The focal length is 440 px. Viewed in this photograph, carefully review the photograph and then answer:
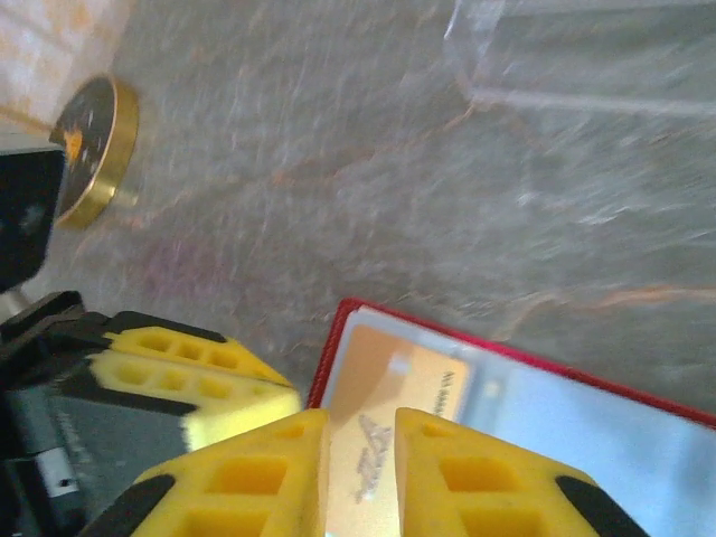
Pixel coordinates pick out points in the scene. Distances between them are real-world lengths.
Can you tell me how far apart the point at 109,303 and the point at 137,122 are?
0.17 metres

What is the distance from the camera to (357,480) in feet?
0.58

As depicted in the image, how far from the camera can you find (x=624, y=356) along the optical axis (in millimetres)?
144

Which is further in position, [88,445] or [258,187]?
[258,187]

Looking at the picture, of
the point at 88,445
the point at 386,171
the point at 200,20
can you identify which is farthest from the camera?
the point at 200,20

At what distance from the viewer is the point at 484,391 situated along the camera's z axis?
6.32 inches

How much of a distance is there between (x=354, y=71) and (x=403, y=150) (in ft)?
0.22

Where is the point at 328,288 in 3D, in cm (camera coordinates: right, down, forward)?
(-1.7, 1.2, 22.3)

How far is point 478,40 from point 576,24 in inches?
1.70

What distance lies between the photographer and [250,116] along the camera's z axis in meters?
0.30

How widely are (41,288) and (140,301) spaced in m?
0.19

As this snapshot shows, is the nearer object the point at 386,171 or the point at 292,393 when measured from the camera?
the point at 292,393

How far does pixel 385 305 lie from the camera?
20.1 cm

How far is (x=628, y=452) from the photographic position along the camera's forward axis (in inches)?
5.22

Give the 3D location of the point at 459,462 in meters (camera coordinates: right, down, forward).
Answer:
(0.016, 0.032, 0.071)

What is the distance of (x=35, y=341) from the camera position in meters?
0.13

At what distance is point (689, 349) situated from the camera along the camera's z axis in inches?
5.29

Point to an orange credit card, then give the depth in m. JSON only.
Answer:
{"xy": [386, 382], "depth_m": 0.180}
